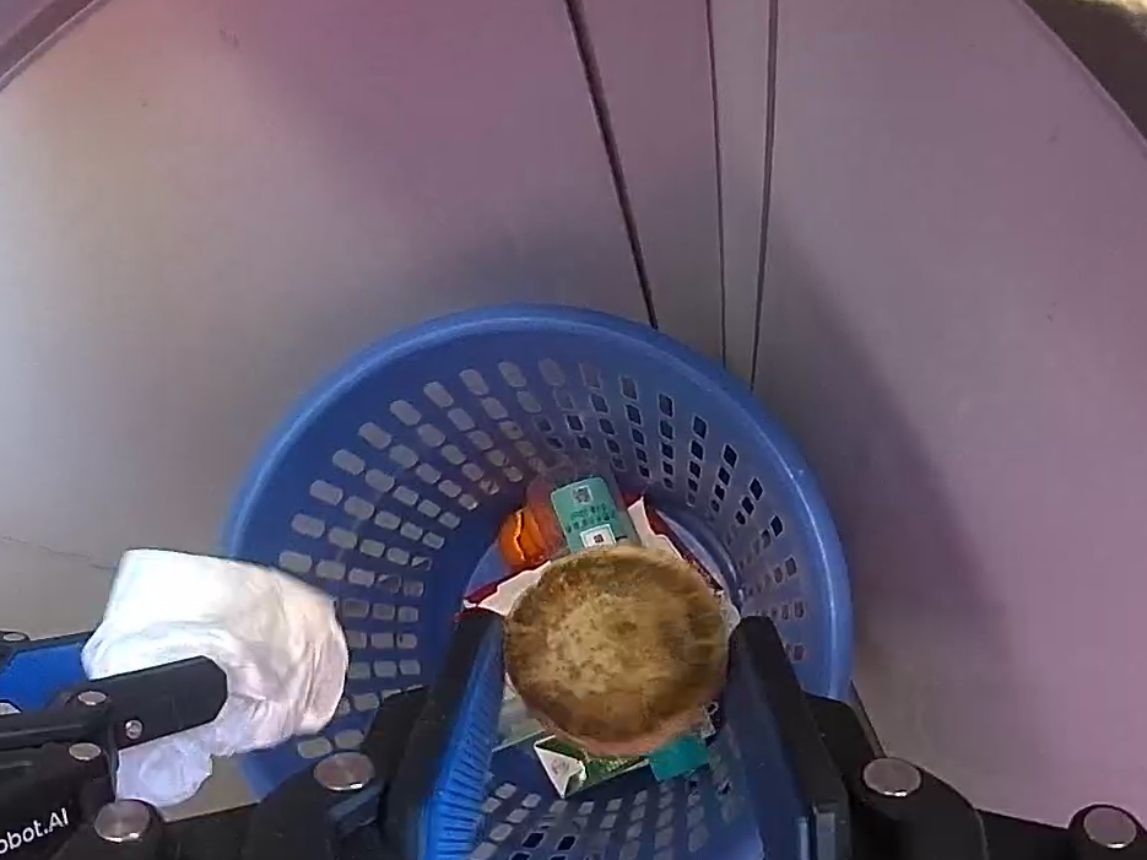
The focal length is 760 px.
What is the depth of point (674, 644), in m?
0.112
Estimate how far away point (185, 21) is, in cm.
16.9
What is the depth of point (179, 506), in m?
0.434
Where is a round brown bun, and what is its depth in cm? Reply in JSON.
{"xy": [612, 645], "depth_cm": 11.3}
